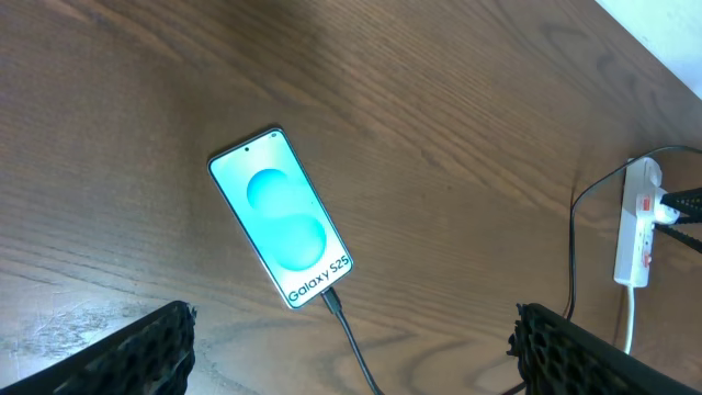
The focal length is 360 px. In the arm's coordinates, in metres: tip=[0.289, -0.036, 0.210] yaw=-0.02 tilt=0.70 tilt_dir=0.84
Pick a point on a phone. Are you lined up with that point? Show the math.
Phone: at (257, 171)
Going straight down, the gripper lands at: (221, 251)
Error right in the image ≈ 0.025 m
Error up in the image ≈ 0.066 m
Image right, in the arm's axes = (cos(yaw), sin(yaw)) = (cos(-0.02), sin(-0.02)) = (1.000, -0.020)
Image up, in the arm's axes = (-sin(yaw), cos(yaw)) = (0.020, 1.000)
Move = error right * image right + error up * image up = 0.025 * (1.000, -0.020) + 0.066 * (0.020, 1.000) = (0.026, 0.066) m
Goal = tip + move = (0.289, -0.036) + (0.026, 0.066) = (0.315, 0.030) m
Length of the move = sqrt(0.026^2 + 0.066^2) = 0.071 m
Lined up (within 0.02 m)? 0.071 >= 0.02, so no
